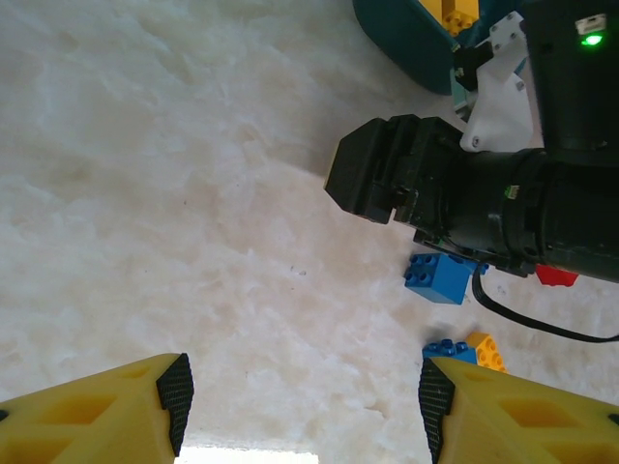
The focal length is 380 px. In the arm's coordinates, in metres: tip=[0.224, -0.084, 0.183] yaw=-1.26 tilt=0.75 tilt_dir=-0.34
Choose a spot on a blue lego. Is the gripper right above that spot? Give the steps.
Blue lego: pixel (440, 276)
Spot straight below the gripper: (173, 315)
Error right in the image ≈ 0.202 m
Error up in the image ≈ 0.027 m
Image right, in the arm's axes = (cos(yaw), sin(yaw)) = (cos(-1.26), sin(-1.26)) = (0.306, -0.952)
Image up, in the arm's axes = (-sin(yaw), cos(yaw)) = (0.952, 0.306)
Move = error right · image right + error up · image up = 0.202 · (0.306, -0.952) + 0.027 · (0.952, 0.306) = (0.088, -0.184) m
Goal = tip + move = (0.224, -0.084) + (0.088, -0.184) = (0.312, -0.268) m
Length of the move = √(0.088² + (-0.184)²) = 0.204 m
Lined up (within 0.02 m)? 0.204 ≥ 0.02, so no
